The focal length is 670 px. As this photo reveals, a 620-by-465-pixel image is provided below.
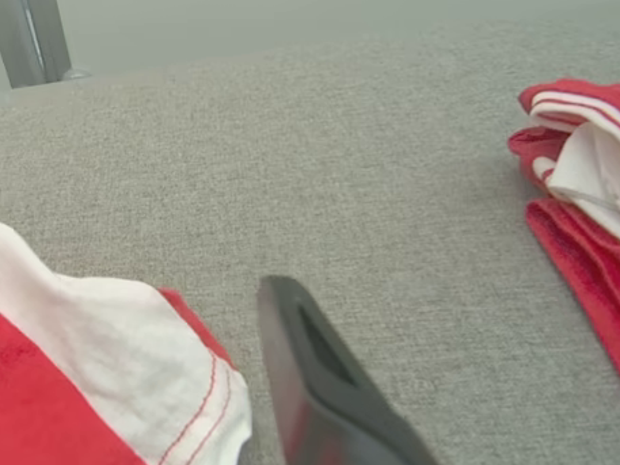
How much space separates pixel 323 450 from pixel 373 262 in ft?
0.478

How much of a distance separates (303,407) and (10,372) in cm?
11.1

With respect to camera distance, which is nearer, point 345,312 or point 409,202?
point 345,312

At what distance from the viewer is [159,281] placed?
217 mm

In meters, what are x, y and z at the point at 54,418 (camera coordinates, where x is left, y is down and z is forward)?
(0.063, 0.048, 0.161)

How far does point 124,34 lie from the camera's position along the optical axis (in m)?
0.631

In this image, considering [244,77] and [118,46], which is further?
[118,46]

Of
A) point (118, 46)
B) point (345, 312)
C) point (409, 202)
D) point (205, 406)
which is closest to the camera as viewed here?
point (205, 406)

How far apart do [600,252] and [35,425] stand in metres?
0.165

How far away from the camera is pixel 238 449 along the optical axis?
16.3cm

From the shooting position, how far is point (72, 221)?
241 mm

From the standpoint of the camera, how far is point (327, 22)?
2.177 feet

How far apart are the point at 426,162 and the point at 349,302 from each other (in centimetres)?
8.1

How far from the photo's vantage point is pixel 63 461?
156mm

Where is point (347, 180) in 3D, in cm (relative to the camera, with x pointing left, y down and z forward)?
(-1.3, -1.9, 26.4)

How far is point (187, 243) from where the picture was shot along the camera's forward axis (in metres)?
0.233

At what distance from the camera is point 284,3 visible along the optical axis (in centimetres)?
64.4

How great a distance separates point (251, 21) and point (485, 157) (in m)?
0.424

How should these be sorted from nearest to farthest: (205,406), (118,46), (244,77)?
(205,406) < (244,77) < (118,46)

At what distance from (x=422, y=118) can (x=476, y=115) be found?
0.020m

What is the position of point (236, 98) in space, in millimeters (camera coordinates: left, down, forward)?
(33, -62, 317)

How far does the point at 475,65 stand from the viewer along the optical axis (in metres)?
0.332

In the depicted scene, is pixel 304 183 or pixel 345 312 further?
pixel 304 183
